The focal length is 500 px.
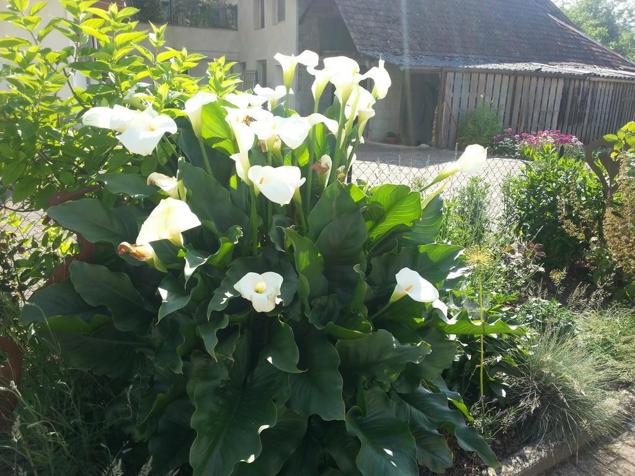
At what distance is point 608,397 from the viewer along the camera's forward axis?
2.89 meters

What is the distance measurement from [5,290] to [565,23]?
25.9m

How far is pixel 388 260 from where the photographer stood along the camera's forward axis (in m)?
2.20

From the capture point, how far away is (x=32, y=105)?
7.20 ft

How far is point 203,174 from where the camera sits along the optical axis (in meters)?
2.00

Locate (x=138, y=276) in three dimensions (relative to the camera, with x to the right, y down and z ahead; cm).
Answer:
(-78, 17, 217)

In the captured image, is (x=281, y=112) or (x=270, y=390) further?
(x=281, y=112)

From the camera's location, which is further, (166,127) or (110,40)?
(110,40)

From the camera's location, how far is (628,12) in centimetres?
5897

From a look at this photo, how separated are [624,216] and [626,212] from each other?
32mm

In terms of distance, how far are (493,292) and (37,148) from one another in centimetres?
269

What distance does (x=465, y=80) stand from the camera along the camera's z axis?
15.5 m

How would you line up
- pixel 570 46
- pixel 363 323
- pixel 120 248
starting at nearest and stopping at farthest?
pixel 120 248 → pixel 363 323 → pixel 570 46

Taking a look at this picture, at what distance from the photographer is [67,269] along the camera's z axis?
218 cm

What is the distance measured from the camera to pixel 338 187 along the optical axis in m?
2.00

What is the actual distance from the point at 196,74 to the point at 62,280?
17.9 meters

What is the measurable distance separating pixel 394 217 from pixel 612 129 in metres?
20.8

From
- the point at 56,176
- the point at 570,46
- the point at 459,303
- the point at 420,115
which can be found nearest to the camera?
the point at 56,176

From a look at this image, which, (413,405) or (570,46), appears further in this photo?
(570,46)

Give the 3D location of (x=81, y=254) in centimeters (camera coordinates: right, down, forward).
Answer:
(-100, 7, 212)

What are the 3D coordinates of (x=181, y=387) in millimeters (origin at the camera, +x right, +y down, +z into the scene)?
(-530, 580, 1943)

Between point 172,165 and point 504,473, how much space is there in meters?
2.14

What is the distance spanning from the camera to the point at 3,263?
2.60 meters
